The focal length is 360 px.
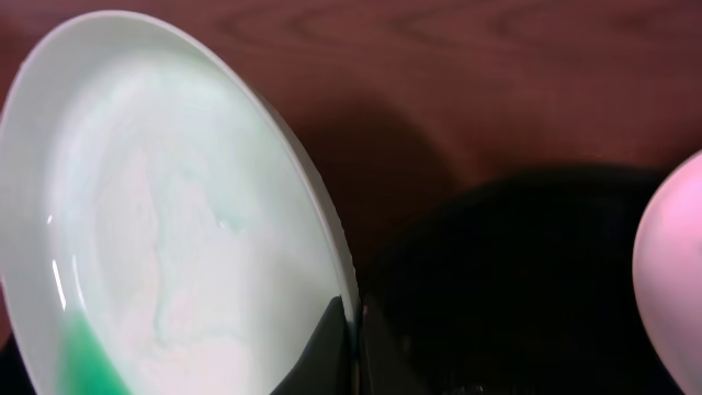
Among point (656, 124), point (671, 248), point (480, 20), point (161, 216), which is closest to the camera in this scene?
point (161, 216)

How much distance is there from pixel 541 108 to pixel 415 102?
0.333 ft

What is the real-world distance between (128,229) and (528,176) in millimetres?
249

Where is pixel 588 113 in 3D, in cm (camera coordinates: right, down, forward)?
(18.7, -6.4, 27.5)

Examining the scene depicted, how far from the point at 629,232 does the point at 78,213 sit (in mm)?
298

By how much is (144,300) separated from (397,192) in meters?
0.193

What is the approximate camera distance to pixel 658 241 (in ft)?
0.664

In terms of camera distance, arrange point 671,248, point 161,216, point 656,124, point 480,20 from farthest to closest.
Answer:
1. point 480,20
2. point 656,124
3. point 671,248
4. point 161,216

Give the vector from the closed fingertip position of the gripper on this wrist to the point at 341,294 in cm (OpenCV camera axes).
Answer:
(-0.1, -1.0, -0.7)

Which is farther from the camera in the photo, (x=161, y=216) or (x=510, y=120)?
(x=510, y=120)

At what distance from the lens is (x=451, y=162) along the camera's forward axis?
28.1 centimetres

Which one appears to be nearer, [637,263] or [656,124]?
[637,263]

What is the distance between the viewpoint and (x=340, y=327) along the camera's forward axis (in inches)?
2.95

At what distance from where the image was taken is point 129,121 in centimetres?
11.8

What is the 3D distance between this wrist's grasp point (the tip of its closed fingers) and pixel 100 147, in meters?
0.107

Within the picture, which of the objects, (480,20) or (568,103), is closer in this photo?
(568,103)

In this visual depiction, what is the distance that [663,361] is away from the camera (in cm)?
18.2

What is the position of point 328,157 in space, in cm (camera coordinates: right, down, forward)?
(-1.7, -3.3, 30.8)

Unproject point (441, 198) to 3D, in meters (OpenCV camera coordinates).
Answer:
(0.071, 0.002, 0.270)

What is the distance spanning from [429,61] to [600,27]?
148 millimetres

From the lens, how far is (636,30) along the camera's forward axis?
299 mm

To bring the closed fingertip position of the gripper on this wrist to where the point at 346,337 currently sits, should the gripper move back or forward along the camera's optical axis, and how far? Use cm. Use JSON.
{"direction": "back", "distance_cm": 2.2}

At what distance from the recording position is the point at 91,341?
136 millimetres

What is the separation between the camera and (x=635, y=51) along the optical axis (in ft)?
0.954

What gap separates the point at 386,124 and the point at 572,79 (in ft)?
0.513

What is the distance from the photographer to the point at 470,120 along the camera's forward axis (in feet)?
0.965

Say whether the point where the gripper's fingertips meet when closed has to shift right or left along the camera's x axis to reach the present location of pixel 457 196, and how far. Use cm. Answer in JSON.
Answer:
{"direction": "right", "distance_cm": 8.2}
